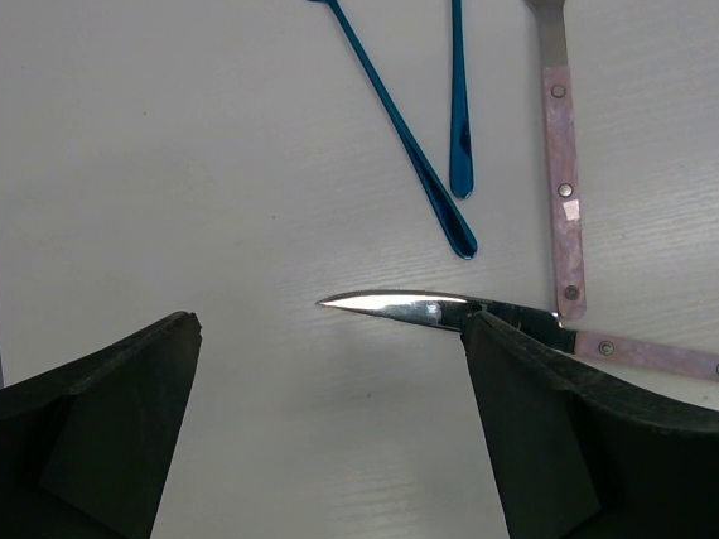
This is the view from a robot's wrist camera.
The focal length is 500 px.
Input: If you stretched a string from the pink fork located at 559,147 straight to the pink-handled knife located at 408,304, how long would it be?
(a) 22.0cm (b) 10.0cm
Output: (b) 10.0cm
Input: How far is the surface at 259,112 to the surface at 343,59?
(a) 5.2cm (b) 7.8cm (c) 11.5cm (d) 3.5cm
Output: (a) 5.2cm
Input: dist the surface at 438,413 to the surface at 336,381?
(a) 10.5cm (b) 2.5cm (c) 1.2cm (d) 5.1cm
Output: (d) 5.1cm
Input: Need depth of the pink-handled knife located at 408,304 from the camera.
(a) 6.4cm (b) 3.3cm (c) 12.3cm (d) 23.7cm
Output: (d) 23.7cm
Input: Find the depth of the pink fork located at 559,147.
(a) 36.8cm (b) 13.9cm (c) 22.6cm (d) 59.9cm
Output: (c) 22.6cm
